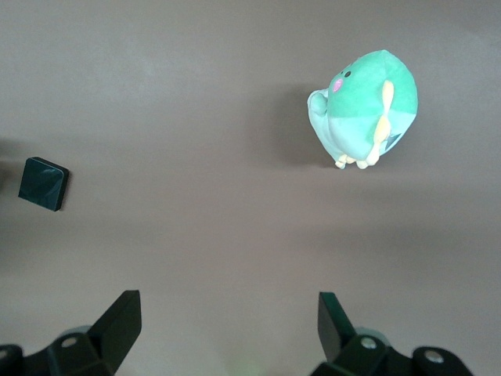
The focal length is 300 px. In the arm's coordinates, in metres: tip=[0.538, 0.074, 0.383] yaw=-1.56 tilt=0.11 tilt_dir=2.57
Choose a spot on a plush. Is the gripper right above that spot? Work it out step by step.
Plush: at (365, 110)
Going straight down, the gripper lands at: (257, 178)
Gap right in the image ~ 0.129 m
Gap up in the image ~ 0.109 m
Image right, in the arm's axes = (cos(yaw), sin(yaw)) = (cos(-1.56), sin(-1.56)) = (0.011, -1.000)
Image up, in the arm's axes = (-sin(yaw), cos(yaw)) = (1.000, 0.011)
Move = gap right * image right + gap up * image up = 0.129 * (0.011, -1.000) + 0.109 * (1.000, 0.011) = (0.110, -0.128) m
Target = tip + move = (0.538, 0.074) + (0.110, -0.128) = (0.648, -0.054) m
Distance to move = sqrt(0.110**2 + (-0.128)**2) = 0.169 m
Lined up (within 0.02 m)? 0.169 >= 0.02, so no
